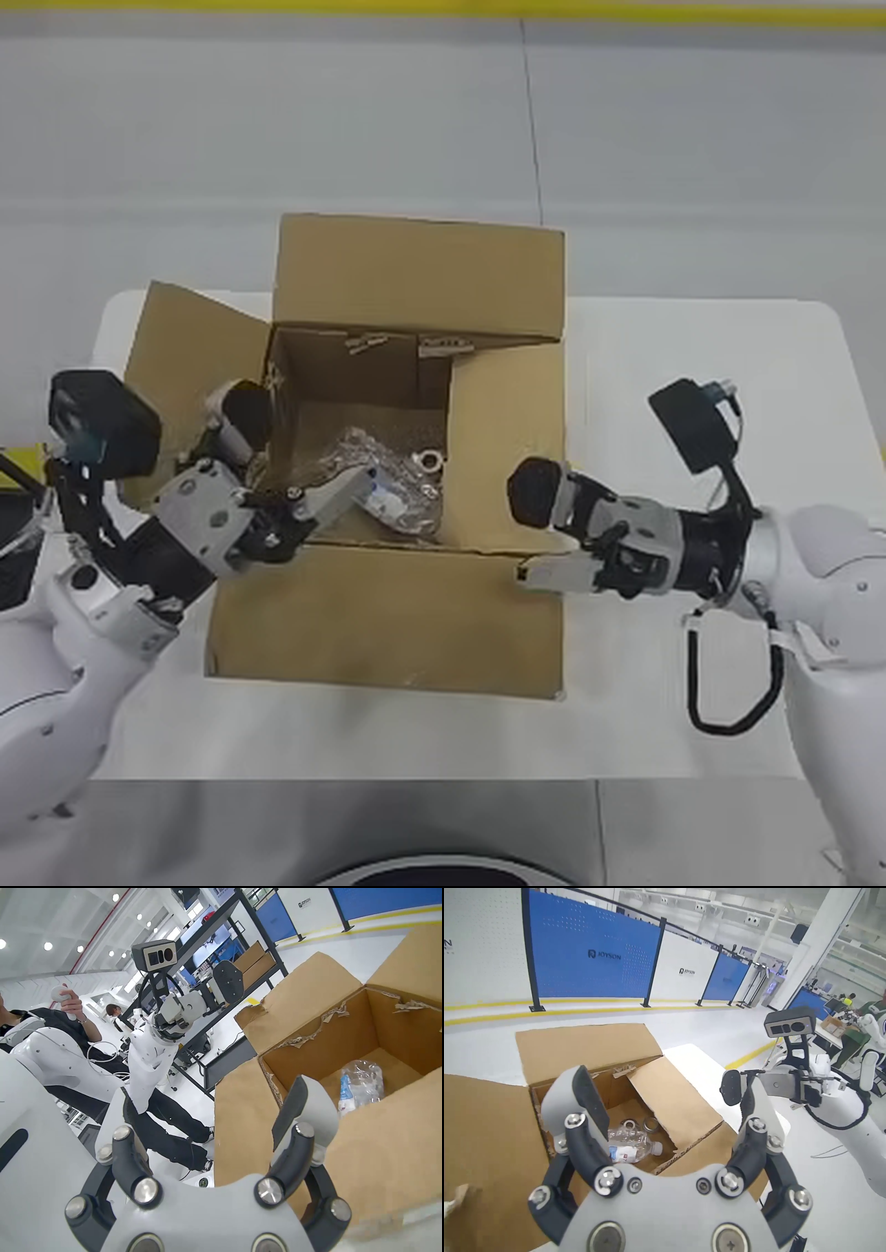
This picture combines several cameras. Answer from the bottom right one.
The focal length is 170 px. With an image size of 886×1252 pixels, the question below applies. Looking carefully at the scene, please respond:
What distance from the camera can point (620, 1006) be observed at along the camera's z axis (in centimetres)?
230.1

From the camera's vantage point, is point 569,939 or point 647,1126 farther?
point 569,939

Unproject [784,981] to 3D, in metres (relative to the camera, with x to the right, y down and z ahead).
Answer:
(3.123, -2.400, 4.307)

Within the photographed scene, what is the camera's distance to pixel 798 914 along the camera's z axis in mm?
4078

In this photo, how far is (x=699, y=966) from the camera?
2.720 m

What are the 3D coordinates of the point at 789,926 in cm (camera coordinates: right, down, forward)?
(340.7, -409.7, 425.6)

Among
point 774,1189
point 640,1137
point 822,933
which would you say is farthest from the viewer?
point 822,933

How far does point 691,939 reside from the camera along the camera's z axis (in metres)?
2.346

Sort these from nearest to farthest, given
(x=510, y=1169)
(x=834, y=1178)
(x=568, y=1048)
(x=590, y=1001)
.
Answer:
(x=510, y=1169), (x=568, y=1048), (x=834, y=1178), (x=590, y=1001)

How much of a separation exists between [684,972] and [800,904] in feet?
14.793

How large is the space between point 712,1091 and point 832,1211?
5.017 feet

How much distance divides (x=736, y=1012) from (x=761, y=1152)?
4522 millimetres

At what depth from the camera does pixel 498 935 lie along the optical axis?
119.8cm

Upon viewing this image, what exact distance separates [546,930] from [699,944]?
1.990m

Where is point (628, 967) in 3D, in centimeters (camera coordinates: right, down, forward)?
(-52.3, -129.9, 204.9)

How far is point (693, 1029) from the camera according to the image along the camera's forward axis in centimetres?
265.7

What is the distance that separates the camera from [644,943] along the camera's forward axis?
76.92 inches

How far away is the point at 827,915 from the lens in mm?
3171

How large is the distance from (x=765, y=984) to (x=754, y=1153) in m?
5.374

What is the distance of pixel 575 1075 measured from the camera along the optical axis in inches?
3.81

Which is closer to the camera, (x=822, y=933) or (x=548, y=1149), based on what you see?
(x=548, y=1149)

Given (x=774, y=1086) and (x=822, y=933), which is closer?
(x=774, y=1086)

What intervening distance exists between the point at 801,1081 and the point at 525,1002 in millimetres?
2348
